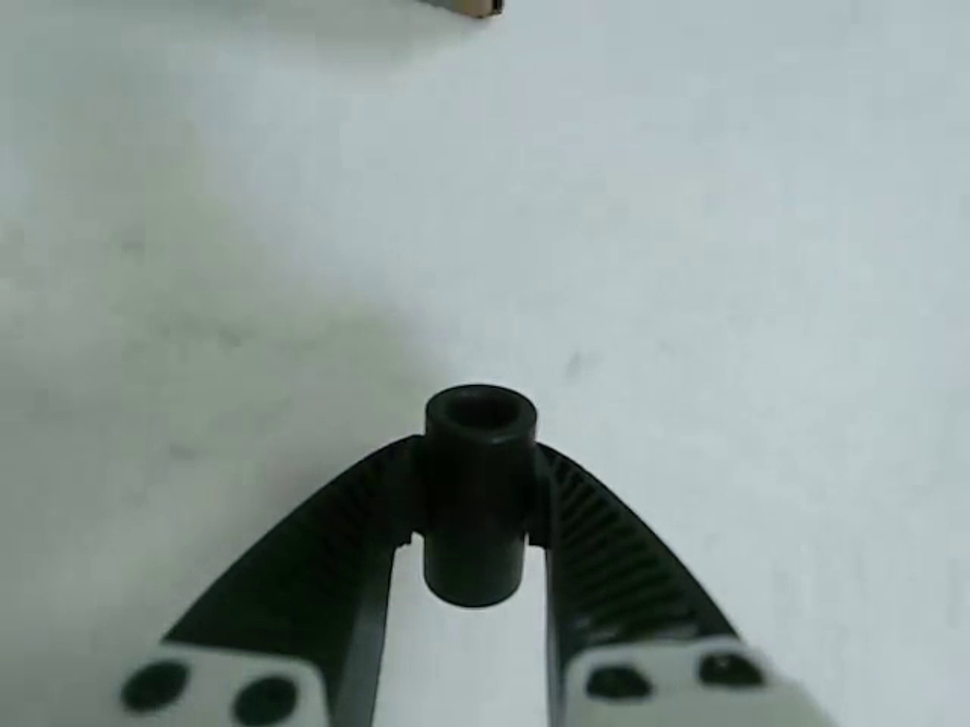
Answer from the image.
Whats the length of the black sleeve 4.2 cm
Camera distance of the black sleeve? 11.5 cm
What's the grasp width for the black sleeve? 2.1 cm
